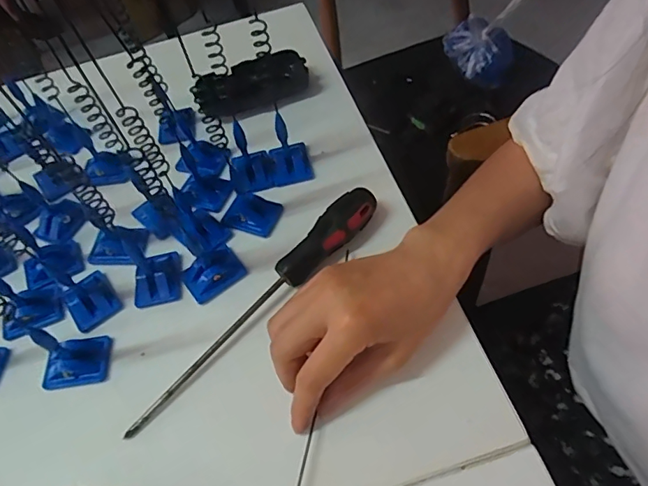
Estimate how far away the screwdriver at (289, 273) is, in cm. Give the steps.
Opposite edges: (124, 438), (370, 191)
Physical span parallel to the image plane ≈ 24.9 cm
Apparent span = √((370 − 124)² + (438 − 191)²) = 349 px
Focal length ≈ 480 px
Distance = focal length × physical span / apparent span = 480 × 24.9 / 349 = 34.2 cm
